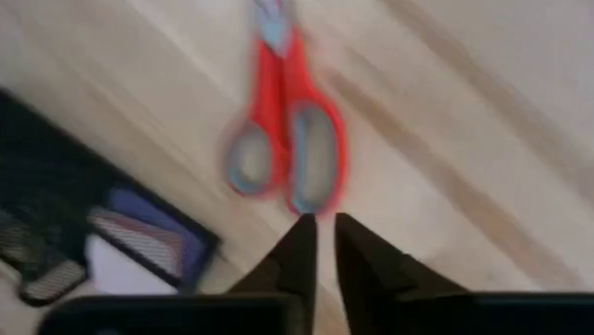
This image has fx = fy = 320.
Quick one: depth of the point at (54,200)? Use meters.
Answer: The depth of the point at (54,200) is 0.216 m.
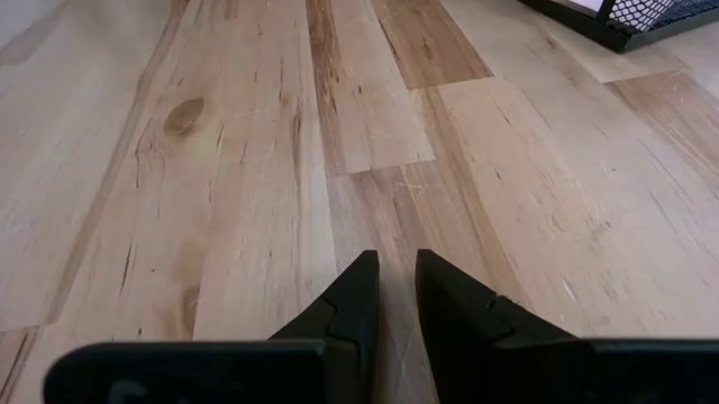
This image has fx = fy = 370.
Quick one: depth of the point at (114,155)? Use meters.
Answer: The depth of the point at (114,155) is 0.163 m.
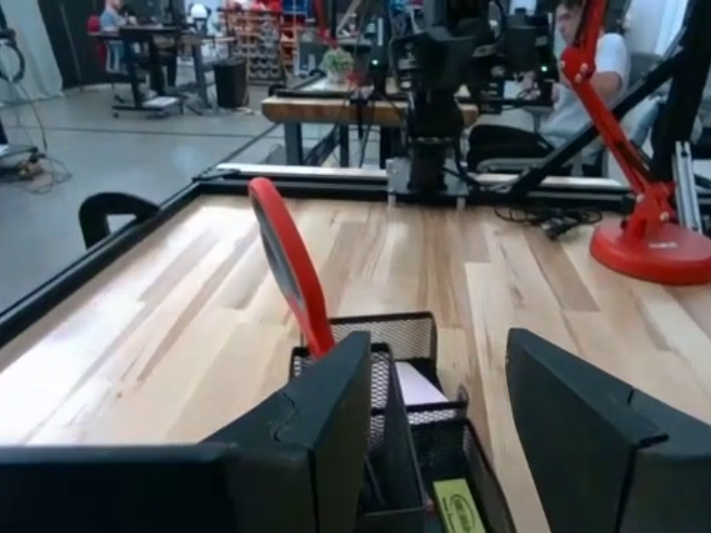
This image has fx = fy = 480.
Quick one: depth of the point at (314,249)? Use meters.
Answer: The depth of the point at (314,249) is 0.610 m.
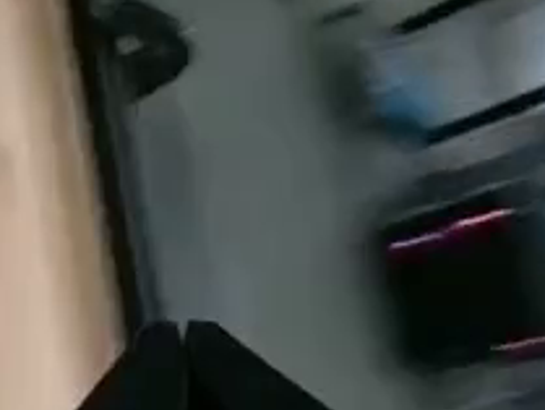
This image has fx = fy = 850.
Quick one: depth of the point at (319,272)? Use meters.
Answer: The depth of the point at (319,272) is 2.730 m.
